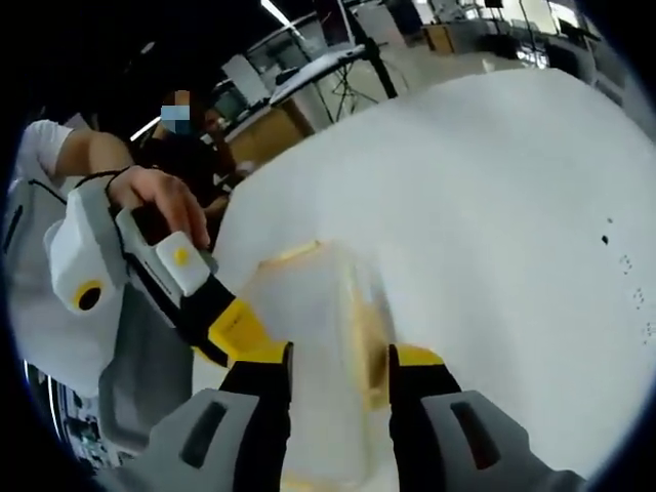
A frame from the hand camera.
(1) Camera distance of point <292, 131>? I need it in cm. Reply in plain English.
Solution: Point <292, 131> appears at a camera distance of 159.8 cm.
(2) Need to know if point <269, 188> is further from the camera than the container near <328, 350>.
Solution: Yes.
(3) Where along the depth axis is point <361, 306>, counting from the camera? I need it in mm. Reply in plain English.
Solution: Along the camera's viewing axis, point <361, 306> is 197 mm out.
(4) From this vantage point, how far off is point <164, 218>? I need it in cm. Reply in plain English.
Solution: The estimated depth of point <164, 218> from the camera is 10.4 cm.
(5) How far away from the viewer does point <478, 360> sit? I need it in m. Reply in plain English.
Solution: Along the camera's viewing axis, point <478, 360> is 0.124 m out.
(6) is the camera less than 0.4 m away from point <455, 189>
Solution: Yes.
